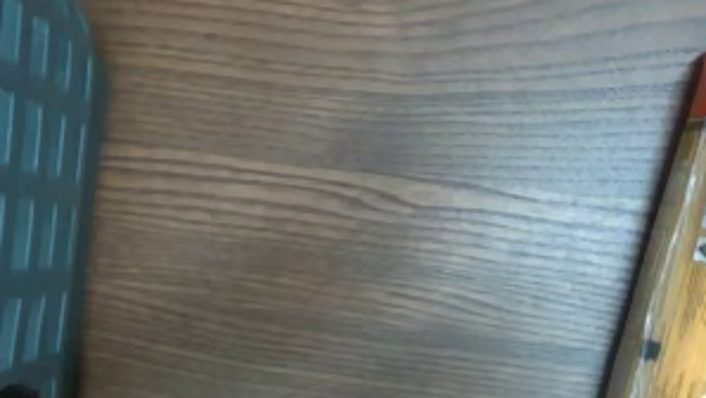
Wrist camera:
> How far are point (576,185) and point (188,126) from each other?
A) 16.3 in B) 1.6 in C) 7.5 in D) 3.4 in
C
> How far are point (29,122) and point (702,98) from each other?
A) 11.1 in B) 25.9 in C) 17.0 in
A
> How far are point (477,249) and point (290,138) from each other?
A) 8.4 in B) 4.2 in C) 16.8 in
B
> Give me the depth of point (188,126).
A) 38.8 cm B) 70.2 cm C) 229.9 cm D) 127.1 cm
A
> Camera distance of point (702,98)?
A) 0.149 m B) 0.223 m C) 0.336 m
C
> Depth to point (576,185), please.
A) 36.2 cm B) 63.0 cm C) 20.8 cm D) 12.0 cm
A
